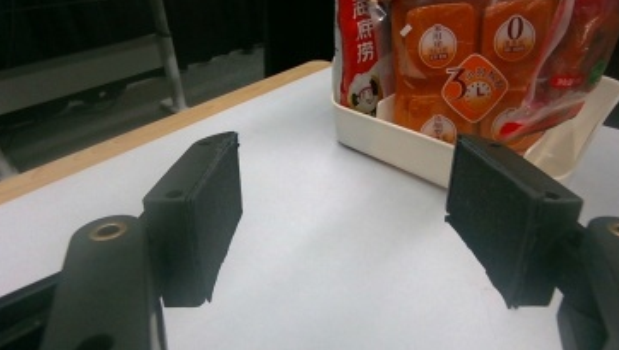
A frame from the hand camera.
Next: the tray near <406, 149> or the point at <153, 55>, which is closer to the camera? I'd say the tray near <406, 149>.
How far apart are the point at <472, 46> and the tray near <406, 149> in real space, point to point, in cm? About 11 centimeters.
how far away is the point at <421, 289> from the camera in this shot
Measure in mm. Its depth is about 252 millimeters.
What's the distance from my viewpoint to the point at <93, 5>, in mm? Around 1771 millimeters.
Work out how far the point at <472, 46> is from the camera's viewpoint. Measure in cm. Close to 32 centimeters.
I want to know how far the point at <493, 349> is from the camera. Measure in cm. Depth: 22 centimeters.
